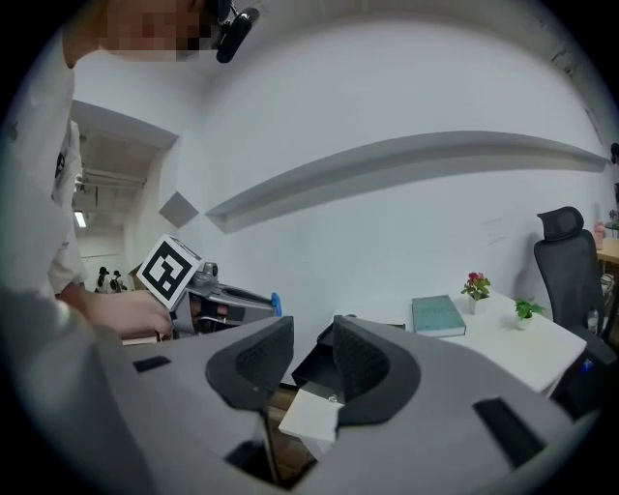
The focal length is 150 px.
Query: For this image, determine the depth of the surface at <444, 259>.
A. 273 millimeters
B. 1106 millimeters
C. 549 millimeters
D. 2227 millimeters
Result: C. 549 millimeters
Query: Where along the depth axis is the surface at <207, 269>, counting from the camera?
A. 96 millimeters
B. 373 millimeters
C. 189 millimeters
Result: C. 189 millimeters
Query: What's the range from the camera to the surface at <212, 318>?
A. 151 millimeters
B. 97 millimeters
Result: A. 151 millimeters
Query: The surface at <285, 307> and the surface at <378, 202>: which of them is farther from the lens?
A. the surface at <285, 307>
B. the surface at <378, 202>
Result: A. the surface at <285, 307>
Query: distance camera the surface at <374, 290>
A. 229 millimeters
B. 392 millimeters
C. 671 millimeters
Result: C. 671 millimeters
